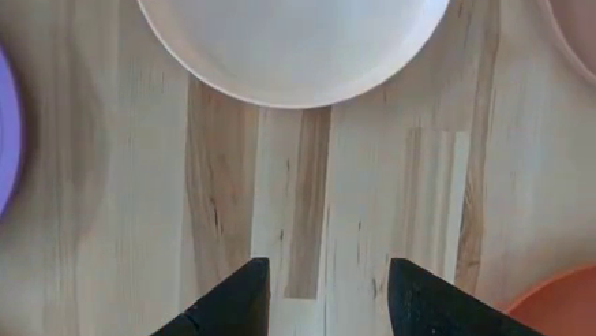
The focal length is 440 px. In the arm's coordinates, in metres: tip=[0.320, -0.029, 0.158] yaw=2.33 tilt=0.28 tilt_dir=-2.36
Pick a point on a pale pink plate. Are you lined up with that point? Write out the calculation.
Pale pink plate: at (292, 21)
Spot straight below the gripper: (313, 214)
Offset right in the picture ≈ -0.013 m
Offset up in the picture ≈ 0.117 m
Picture right, in the arm's axes = (cos(yaw), sin(yaw)) = (cos(2.33), sin(2.33)) = (-0.688, 0.725)
Picture up, in the arm's axes = (-sin(yaw), cos(yaw)) = (-0.725, -0.688)
Move = offset right × picture right + offset up × picture up = -0.013 × (-0.688, 0.725) + 0.117 × (-0.725, -0.688) = (-0.076, -0.090) m
New position = tip + move = (0.320, -0.029) + (-0.076, -0.090) = (0.244, -0.119) m
Distance to move = √((-0.076)² + (-0.090)²) = 0.118 m
Lined up (within 0.02 m)? 0.118 ≥ 0.02, so no
